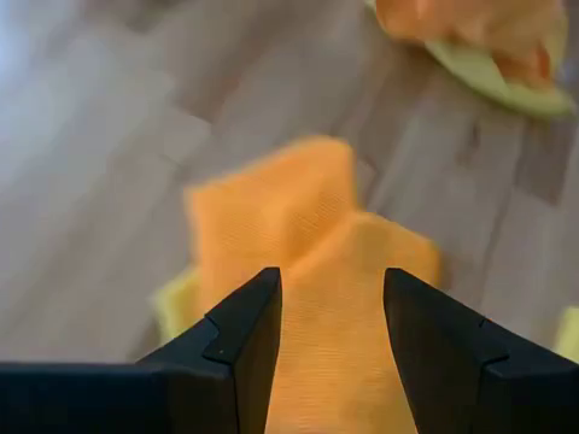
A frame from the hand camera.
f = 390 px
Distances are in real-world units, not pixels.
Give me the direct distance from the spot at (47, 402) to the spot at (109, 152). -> Estimated: 26.8 cm.
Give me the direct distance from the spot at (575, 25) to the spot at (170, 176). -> Estimated: 41.3 cm.
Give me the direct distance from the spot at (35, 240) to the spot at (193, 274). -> Estimated: 11.1 cm.
